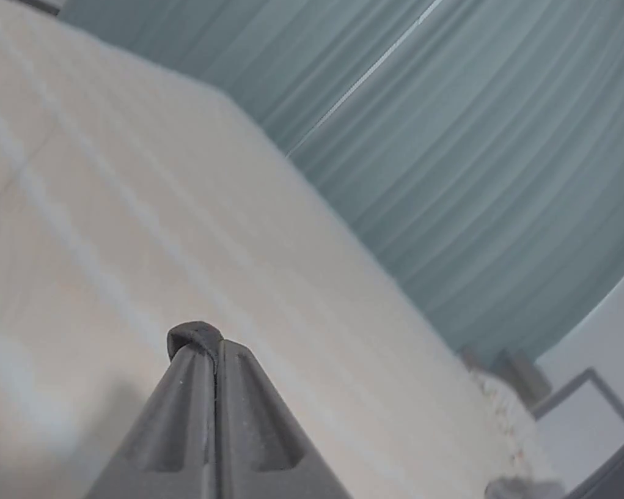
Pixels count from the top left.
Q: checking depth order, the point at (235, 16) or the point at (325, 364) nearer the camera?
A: point at (325, 364)
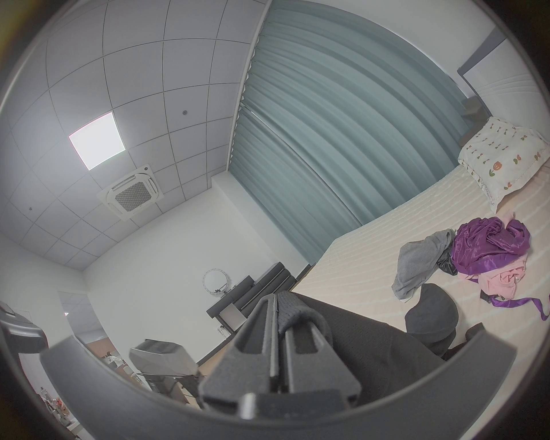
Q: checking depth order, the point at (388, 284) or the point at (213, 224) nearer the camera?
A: point at (388, 284)
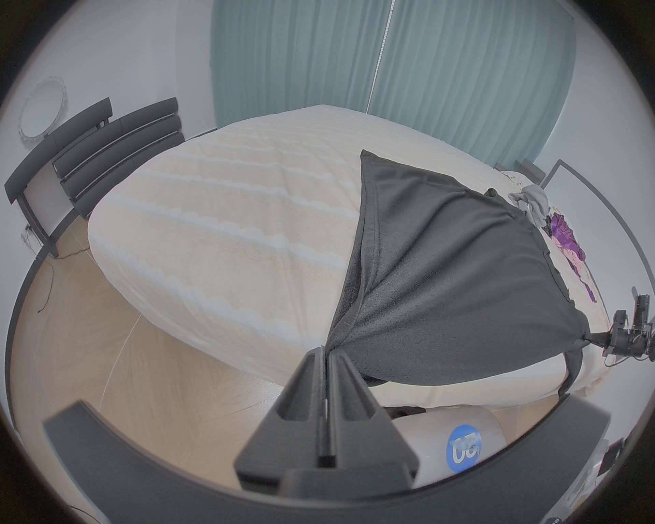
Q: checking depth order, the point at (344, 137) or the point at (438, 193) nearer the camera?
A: point at (438, 193)
